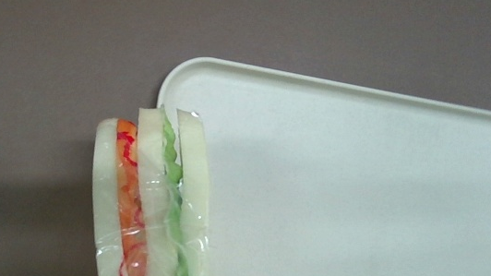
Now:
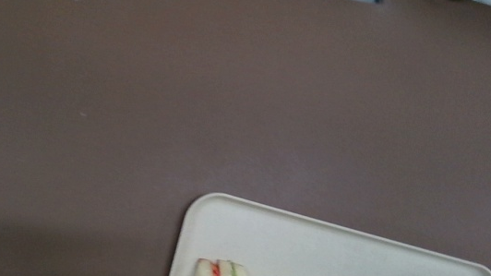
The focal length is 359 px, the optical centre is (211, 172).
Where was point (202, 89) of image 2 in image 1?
out of view
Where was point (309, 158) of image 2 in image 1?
[324, 2]
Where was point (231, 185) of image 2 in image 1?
[217, 50]
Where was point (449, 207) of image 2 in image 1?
out of view
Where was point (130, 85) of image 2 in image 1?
out of view
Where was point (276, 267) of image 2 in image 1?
[290, 157]
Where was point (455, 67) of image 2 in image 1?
out of view
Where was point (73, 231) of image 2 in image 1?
[0, 136]
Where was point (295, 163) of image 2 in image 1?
[305, 12]
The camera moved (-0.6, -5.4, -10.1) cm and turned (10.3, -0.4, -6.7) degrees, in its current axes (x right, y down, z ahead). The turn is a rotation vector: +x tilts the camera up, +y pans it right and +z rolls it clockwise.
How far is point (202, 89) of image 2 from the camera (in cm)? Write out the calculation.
Match in image 1: out of view, so can't triangulate
Depth ≈ 38.3 cm
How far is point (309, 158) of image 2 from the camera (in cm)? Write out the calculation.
Match in image 1: (324, 2)
Lens distortion: small
Without the rotation = (324, 2) rotated by (-10.3, 0.4, 6.7) degrees = (334, 88)
Disparity in y = 88 - 158 = -70 px
Pixels from centre = 88 - 172 = -84 px
Depth = (focal length × move down - pixels from centre × move ahead) / disparity = (359 × (-5.4) - (-84) × (-10.1)) / (-70) = (-1938.6 - 848.4) / (-70) = -2787 / (-70) = 39.8 cm
